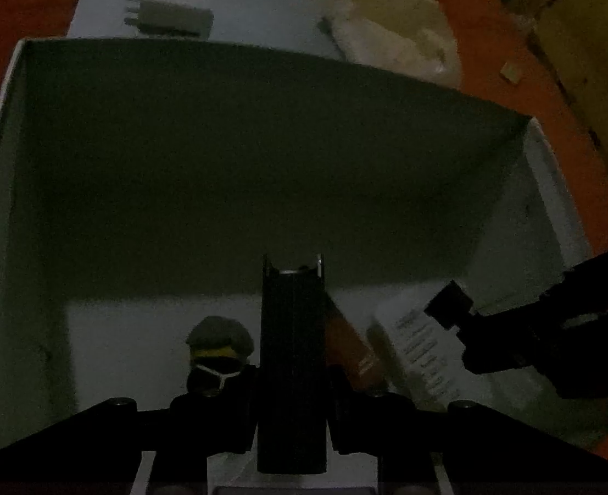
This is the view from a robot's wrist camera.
Prompt: Need the closer of the spot at (255, 17) and the spot at (294, 325) to the camera. Tell me briefly.
Response: It looks like the spot at (294, 325) is nearer.

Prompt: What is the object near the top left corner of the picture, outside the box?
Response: It looks like a white plug adapter with prongs.

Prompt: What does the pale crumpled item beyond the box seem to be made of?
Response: Thin plastic

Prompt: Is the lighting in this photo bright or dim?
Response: Dim

Prompt: Camera-to-pale crumpled bag at (392, 30) range (meters)? Tell me briefly.
Response: Maybe 0.348 m.

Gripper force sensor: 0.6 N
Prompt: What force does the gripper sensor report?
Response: The gripper force sensor reports 0.6 N.

